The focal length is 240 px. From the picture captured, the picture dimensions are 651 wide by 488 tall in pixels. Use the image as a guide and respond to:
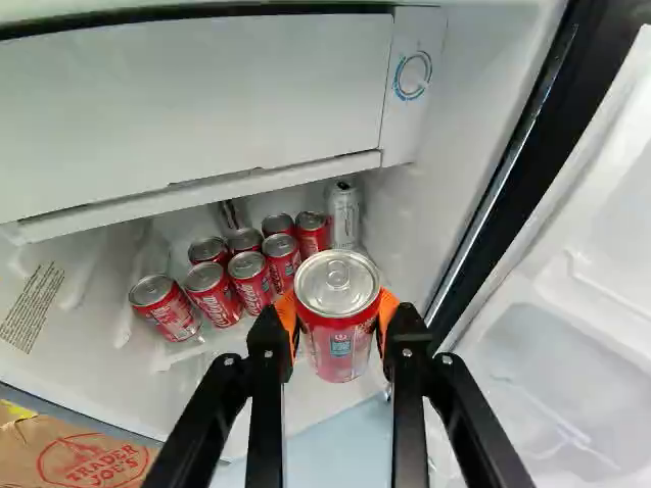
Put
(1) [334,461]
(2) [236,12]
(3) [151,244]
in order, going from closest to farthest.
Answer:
1. (2) [236,12]
2. (3) [151,244]
3. (1) [334,461]

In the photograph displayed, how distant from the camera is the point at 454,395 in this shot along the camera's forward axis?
0.101m

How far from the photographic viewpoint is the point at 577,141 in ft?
0.505

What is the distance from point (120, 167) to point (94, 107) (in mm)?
40

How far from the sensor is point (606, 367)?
0.155 metres

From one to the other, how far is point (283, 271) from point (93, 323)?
22.8 centimetres

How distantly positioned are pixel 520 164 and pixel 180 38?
0.262 metres

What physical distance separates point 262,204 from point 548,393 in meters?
0.517

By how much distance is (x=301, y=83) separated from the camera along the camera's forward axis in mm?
201

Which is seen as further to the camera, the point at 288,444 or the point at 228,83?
the point at 288,444

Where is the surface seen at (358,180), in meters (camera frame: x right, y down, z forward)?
(0.059, -0.112, 0.434)

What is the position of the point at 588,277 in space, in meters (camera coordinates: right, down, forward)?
(0.159, 0.020, 0.138)

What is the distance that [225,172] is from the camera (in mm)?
222

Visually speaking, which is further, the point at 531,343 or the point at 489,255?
the point at 489,255

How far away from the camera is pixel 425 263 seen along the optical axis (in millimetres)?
330

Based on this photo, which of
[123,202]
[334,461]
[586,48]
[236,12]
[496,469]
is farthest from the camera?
[334,461]

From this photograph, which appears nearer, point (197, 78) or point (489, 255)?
point (197, 78)

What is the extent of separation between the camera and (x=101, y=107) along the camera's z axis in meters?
0.166

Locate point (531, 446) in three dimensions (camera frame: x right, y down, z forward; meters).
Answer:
(0.206, 0.203, 0.220)

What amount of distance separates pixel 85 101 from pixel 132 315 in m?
0.273

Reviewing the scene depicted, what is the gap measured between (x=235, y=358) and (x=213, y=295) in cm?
24.1

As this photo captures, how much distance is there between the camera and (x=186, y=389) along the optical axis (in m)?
0.404

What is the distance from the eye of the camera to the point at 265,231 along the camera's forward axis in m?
0.425
